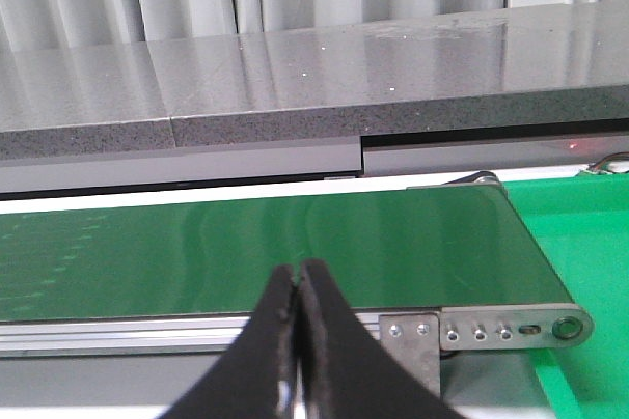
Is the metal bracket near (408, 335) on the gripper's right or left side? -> Right
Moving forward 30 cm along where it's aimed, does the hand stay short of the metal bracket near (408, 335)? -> No
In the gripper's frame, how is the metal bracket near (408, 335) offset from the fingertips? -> Right: 6.2 cm, down: 12.8 cm and forward: 14.6 cm
